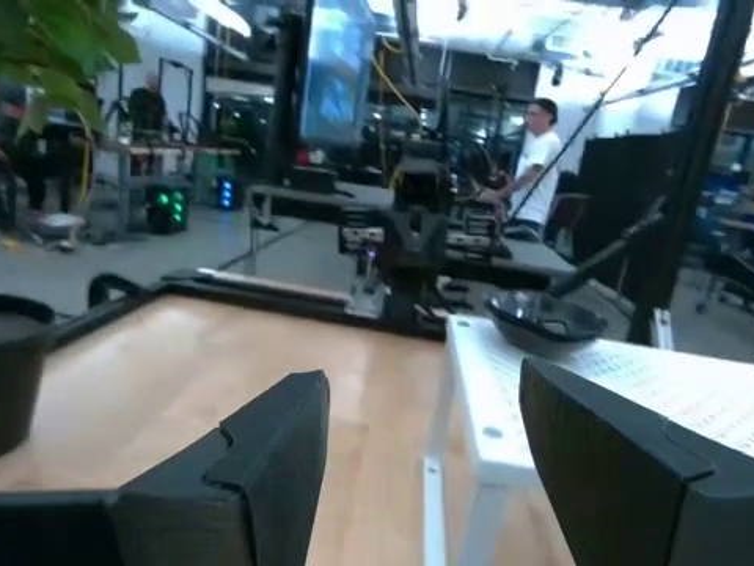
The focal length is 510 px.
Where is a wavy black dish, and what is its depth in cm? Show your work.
Pixel: (545, 324)
Opposite edges: (487, 309), (594, 340)
Apparent span = √((594 - 487)² + (340 - 309)²) = 111 px
Real span ≈ 7.3 cm
Depth = focal length · real span / apparent span = 510 · 7.3 / 111 = 33.5 cm
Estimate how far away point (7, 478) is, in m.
0.35
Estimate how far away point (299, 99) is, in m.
1.13
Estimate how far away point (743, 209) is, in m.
4.31
